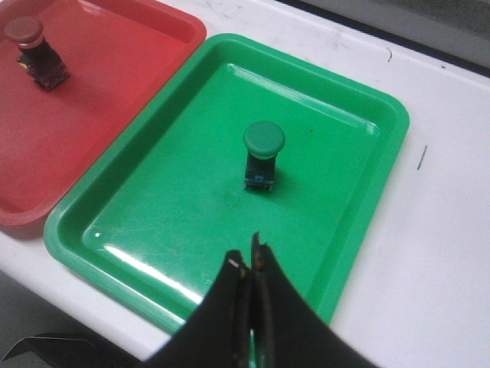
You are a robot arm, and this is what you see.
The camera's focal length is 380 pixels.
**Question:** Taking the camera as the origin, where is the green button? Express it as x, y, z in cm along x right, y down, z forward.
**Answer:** [2.0, -3.3, 33.9]

